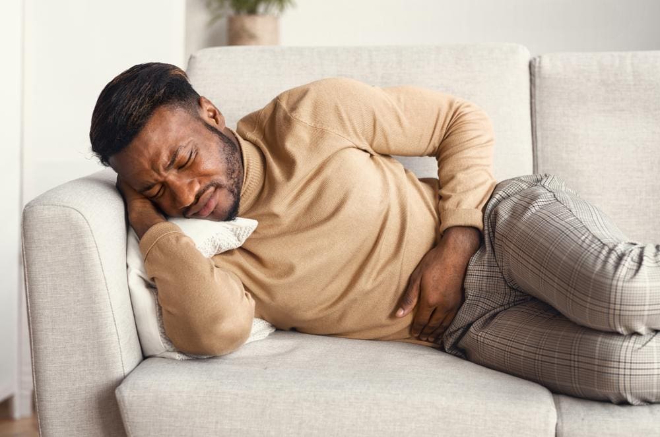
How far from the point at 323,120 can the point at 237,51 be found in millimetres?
493

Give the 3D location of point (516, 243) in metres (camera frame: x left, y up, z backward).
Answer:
(-0.34, -0.05, -1.29)

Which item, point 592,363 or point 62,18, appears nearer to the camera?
point 592,363

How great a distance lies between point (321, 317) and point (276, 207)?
0.24 metres

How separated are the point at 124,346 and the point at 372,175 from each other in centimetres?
61

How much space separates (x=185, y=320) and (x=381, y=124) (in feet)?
1.96

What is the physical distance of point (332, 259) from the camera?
1.39 meters

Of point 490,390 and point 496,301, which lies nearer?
point 490,390

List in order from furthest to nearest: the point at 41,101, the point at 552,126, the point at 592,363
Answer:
the point at 41,101, the point at 552,126, the point at 592,363

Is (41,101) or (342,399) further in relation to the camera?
(41,101)

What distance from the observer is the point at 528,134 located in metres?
1.76

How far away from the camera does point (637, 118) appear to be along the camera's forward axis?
1.72 metres

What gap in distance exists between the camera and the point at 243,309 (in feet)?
4.16

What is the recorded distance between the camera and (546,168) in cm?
175

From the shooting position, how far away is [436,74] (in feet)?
5.77

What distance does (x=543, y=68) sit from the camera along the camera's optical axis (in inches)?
70.5

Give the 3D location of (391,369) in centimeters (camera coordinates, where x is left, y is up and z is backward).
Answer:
(-10, -26, -118)

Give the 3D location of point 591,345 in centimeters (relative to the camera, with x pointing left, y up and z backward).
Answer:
(-41, -20, -110)

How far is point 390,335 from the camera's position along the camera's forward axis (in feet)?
4.66

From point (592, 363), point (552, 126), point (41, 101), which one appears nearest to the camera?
point (592, 363)

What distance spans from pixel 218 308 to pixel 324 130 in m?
0.47

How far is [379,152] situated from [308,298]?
0.38 m

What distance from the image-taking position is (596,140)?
1.72 meters
